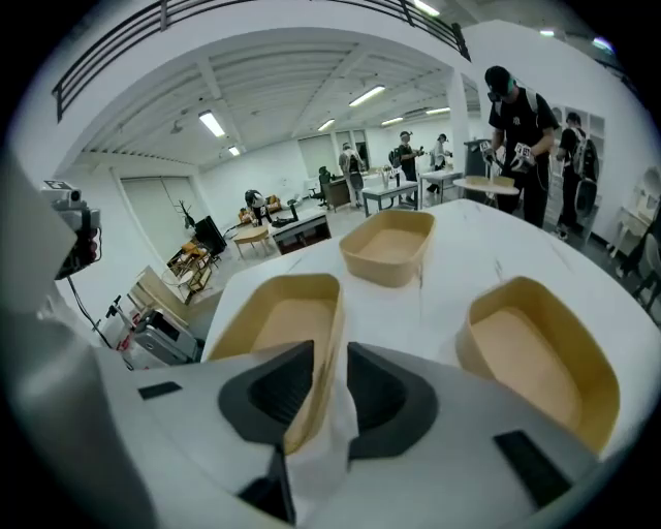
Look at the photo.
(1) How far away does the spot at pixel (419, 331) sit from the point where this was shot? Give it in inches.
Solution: 5.5 in.
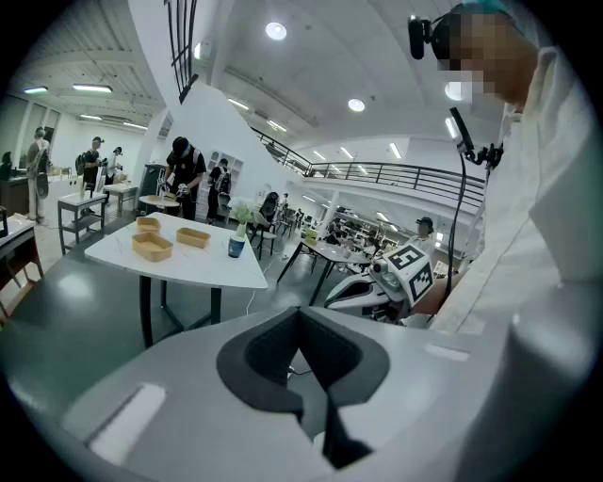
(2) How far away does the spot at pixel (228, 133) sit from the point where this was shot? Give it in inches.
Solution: 128.4 in.
